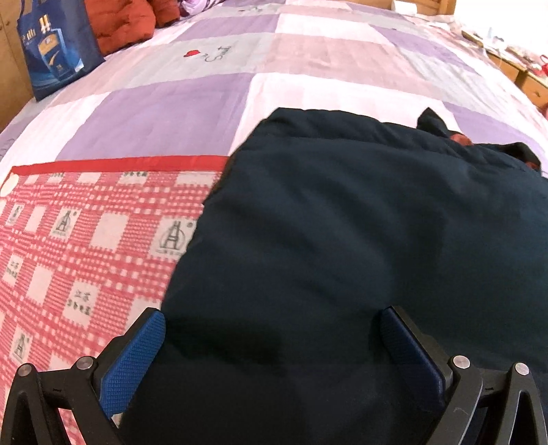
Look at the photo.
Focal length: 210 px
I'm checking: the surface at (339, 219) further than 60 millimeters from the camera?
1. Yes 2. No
1.
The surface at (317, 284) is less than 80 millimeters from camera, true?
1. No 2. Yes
1.
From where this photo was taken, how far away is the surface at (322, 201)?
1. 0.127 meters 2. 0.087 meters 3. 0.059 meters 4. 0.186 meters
1.
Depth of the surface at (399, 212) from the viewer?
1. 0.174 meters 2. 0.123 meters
2.
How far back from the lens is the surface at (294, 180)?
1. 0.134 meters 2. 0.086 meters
1.
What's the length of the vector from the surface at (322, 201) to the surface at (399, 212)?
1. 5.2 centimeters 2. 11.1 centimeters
1.
